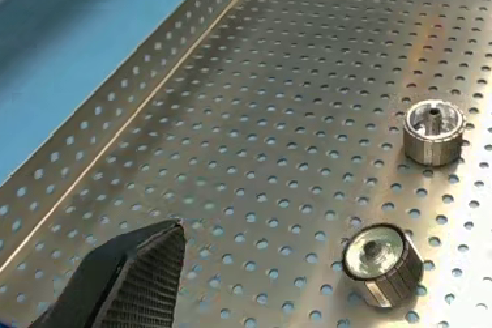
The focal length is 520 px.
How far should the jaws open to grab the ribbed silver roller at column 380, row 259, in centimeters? Close to 3.5 cm.
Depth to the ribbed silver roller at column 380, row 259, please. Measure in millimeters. It's about 267 mm away.
